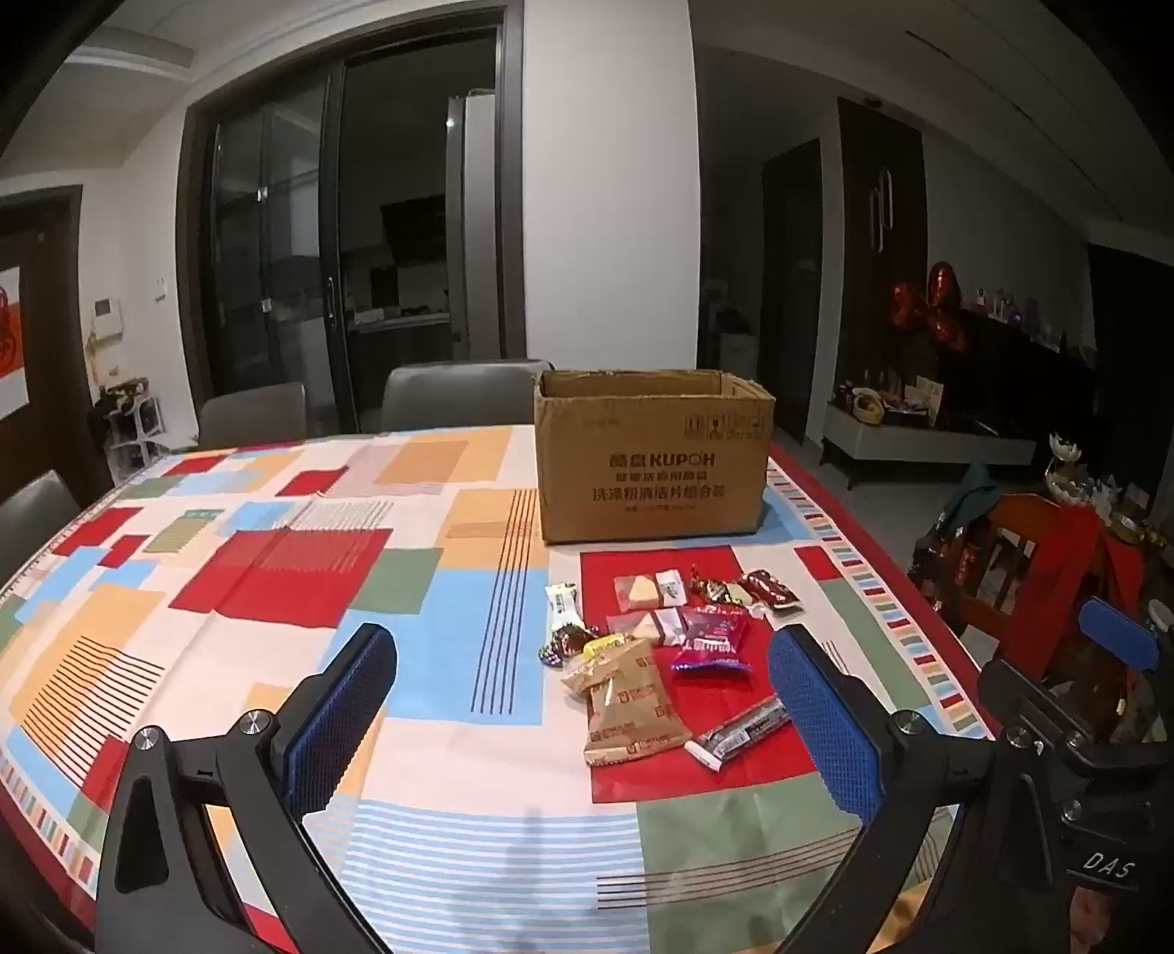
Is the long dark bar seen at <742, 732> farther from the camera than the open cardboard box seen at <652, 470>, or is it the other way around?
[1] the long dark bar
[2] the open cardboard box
2
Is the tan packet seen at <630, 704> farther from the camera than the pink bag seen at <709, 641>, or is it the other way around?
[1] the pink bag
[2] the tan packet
1
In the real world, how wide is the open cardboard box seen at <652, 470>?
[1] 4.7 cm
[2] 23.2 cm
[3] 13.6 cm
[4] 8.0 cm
2
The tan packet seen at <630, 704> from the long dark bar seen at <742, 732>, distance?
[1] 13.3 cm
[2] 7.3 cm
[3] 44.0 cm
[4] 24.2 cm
2
